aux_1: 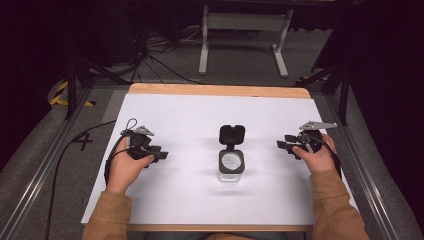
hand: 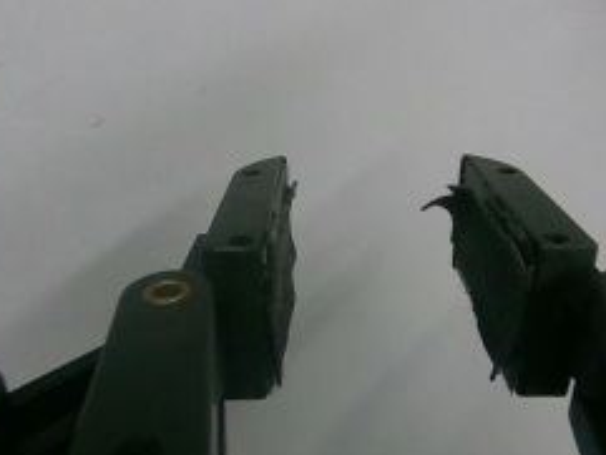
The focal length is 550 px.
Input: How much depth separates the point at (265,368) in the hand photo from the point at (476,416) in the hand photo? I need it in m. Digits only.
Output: 0.059
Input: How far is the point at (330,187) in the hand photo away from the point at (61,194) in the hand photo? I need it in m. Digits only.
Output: 0.070
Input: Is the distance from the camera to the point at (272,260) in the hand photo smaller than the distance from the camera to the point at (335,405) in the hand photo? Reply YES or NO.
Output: YES
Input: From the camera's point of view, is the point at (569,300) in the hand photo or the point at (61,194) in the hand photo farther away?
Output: point at (61,194) in the hand photo
